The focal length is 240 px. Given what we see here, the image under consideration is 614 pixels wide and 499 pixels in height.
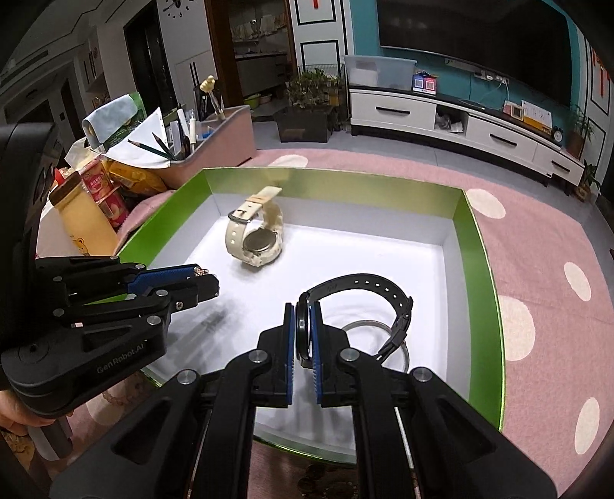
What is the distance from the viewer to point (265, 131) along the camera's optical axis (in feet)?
6.348

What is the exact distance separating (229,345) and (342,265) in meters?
0.124

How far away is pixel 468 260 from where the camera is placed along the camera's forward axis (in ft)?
0.474

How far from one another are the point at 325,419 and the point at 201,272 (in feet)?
0.440

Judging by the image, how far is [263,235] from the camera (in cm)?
23.5

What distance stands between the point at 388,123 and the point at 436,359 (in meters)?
1.655

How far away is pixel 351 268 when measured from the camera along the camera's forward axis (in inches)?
8.48

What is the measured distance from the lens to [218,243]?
260 mm

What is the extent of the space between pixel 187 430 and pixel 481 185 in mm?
438

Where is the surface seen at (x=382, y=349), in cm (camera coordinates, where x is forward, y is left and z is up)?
(11.8, -4.4, -5.6)

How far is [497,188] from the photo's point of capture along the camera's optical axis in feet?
0.946

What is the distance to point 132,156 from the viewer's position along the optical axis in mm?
273

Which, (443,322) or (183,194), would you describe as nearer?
(443,322)

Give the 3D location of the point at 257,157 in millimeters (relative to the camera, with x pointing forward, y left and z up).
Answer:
(421, 88, 176)

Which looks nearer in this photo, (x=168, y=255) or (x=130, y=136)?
(x=168, y=255)

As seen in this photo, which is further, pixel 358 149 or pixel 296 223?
pixel 358 149

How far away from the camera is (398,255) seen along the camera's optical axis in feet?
0.718

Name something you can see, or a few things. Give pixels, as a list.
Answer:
- black watch [365, 292]
- yellow bottle [85, 227]
